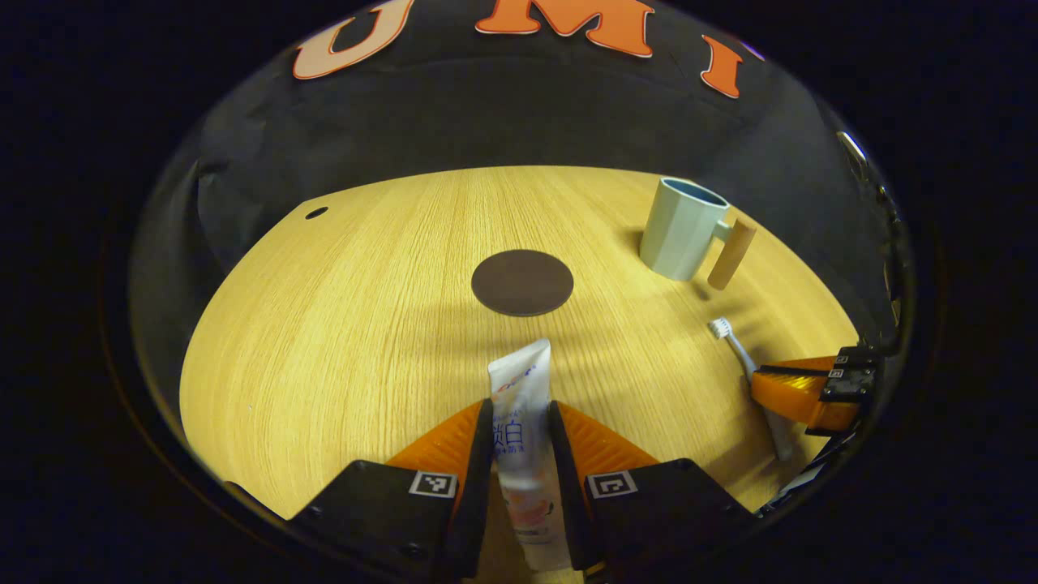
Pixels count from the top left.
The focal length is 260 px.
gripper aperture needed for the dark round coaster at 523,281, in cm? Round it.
9 cm
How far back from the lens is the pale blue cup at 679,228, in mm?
196 mm
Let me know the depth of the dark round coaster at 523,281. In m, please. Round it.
0.24 m
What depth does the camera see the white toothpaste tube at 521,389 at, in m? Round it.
0.13 m
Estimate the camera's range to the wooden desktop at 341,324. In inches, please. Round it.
8 in
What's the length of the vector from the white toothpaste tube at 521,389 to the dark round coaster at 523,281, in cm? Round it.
13 cm
